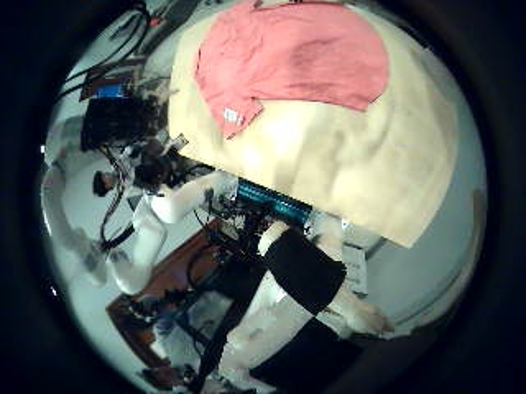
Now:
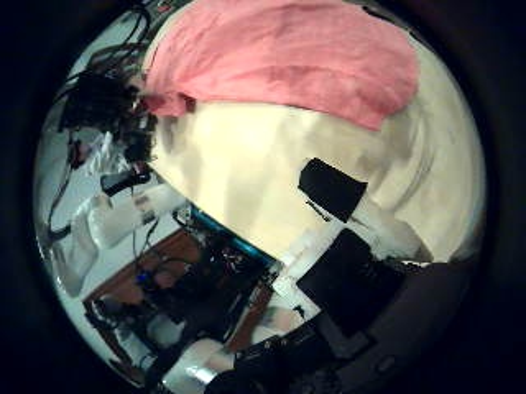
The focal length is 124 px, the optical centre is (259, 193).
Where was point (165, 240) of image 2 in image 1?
[192, 237]
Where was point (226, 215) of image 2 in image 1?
[276, 181]
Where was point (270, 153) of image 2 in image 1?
[305, 137]
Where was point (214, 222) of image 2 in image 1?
[259, 195]
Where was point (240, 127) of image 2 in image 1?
[287, 124]
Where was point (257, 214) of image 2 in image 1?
[299, 174]
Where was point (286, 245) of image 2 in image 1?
[319, 191]
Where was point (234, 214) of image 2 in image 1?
[283, 178]
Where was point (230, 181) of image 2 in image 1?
[281, 156]
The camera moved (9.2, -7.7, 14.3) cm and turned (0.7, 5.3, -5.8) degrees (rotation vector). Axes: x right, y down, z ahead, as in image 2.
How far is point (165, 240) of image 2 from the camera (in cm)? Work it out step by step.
Match in image 1: (192, 237)
Lens distortion: too large to triangulate
Estimated depth ≈ 128.6 cm
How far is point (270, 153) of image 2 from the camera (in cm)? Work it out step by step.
Match in image 1: (305, 137)
Lens distortion: too large to triangulate
Estimated depth ≈ 16.3 cm
